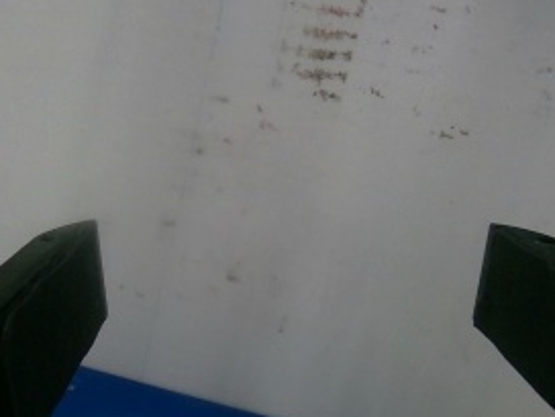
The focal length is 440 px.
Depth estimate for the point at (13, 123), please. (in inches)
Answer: 10.1in
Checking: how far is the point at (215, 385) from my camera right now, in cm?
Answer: 26.8cm
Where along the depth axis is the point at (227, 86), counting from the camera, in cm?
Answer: 25.0cm
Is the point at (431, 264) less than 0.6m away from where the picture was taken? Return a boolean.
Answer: true
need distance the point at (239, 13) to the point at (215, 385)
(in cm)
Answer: 21.8cm
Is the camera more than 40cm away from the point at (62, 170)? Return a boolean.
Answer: false
